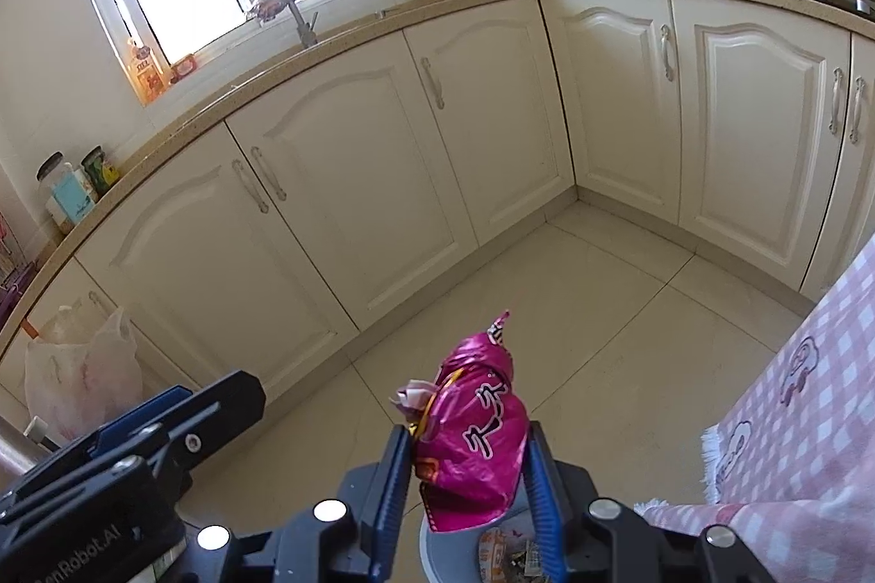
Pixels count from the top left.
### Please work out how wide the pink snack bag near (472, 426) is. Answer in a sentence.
The width across the pink snack bag near (472, 426) works out to 3.4 centimeters.

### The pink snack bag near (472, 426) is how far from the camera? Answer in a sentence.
Measured from the camera, the pink snack bag near (472, 426) is 11.1 centimeters away.

